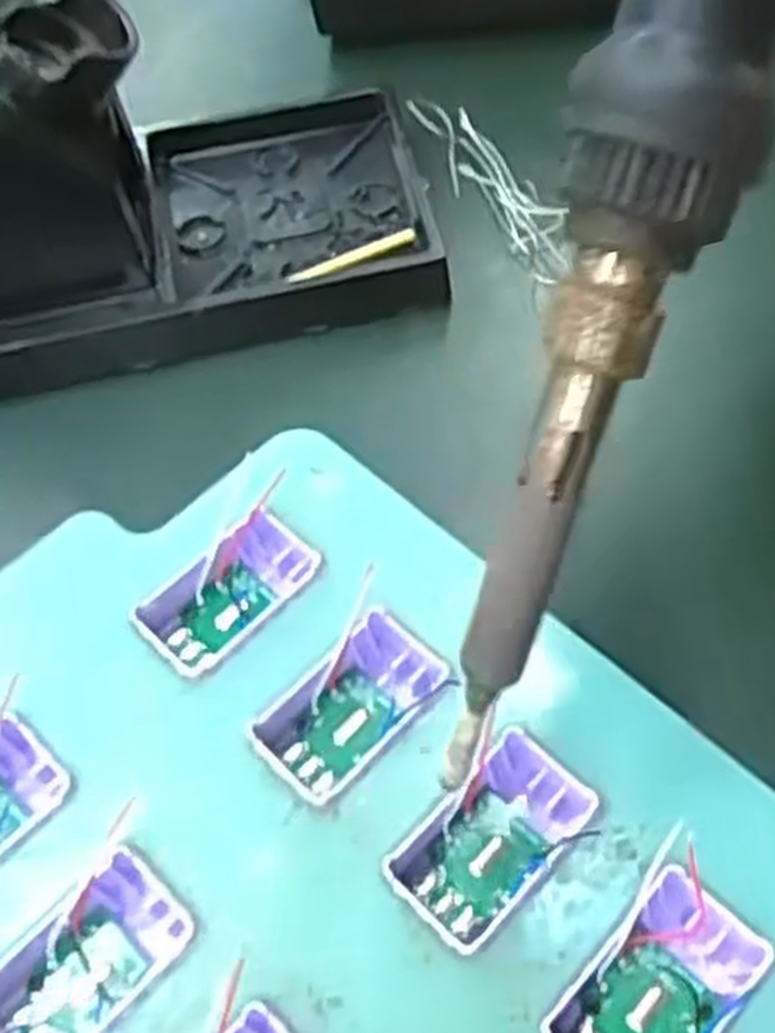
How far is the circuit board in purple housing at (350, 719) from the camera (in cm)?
18.4
